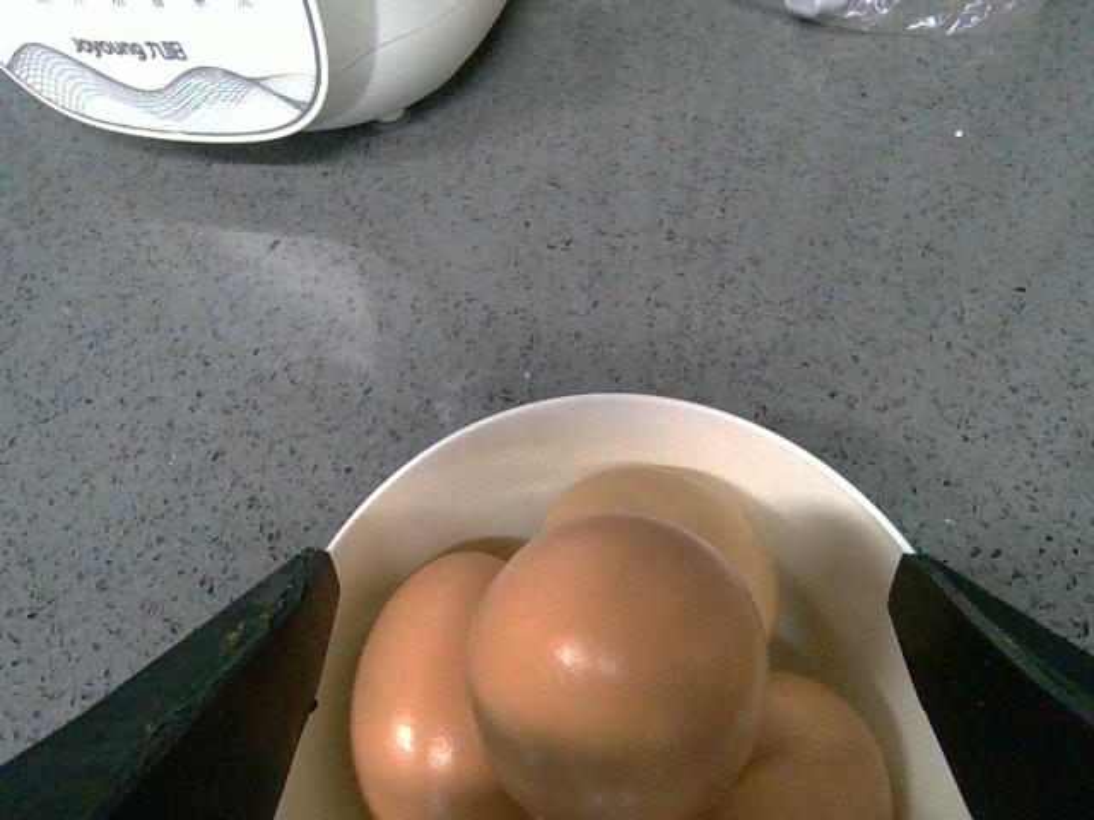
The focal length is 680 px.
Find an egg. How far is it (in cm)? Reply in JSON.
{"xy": [617, 644], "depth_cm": 8.4}
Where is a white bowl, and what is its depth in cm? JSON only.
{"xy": [491, 479], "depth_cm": 14.6}
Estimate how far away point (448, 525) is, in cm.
14.5
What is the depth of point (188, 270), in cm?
25.2
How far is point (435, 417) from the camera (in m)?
0.20
